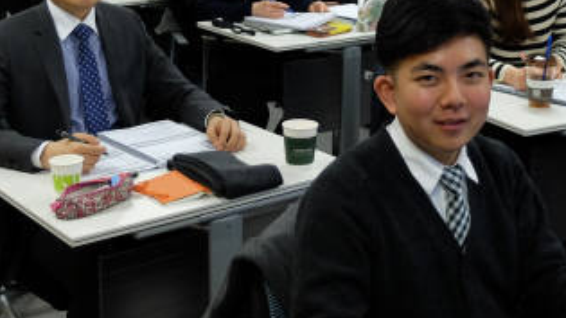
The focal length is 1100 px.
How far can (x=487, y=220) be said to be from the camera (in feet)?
6.10

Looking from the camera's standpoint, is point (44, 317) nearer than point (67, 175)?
No

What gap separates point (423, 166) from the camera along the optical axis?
179cm

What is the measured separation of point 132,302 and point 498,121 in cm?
136

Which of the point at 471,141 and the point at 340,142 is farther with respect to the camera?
the point at 340,142

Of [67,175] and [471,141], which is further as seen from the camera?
[67,175]

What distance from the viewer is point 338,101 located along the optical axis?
5.03 m

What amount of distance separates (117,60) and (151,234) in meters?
0.82

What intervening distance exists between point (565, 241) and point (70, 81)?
1.77 m

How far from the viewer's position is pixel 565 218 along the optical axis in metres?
3.66

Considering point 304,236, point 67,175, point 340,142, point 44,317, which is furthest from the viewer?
point 340,142

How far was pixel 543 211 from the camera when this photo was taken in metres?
1.93

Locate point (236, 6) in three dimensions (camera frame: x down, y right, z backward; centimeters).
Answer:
(-70, -21, -505)

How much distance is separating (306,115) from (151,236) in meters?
2.34

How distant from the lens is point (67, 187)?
2622 mm

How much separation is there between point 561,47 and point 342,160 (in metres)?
2.44

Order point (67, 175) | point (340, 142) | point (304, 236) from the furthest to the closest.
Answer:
1. point (340, 142)
2. point (67, 175)
3. point (304, 236)

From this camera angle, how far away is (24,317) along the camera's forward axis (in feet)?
12.7

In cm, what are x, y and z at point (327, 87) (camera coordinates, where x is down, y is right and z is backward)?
(-32, 20, -497)

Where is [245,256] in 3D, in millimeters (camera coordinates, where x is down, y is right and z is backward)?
(160, -62, -1845)

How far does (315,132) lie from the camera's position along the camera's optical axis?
2897 millimetres

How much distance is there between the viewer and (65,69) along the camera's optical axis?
10.4 ft

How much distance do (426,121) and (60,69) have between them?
164 centimetres
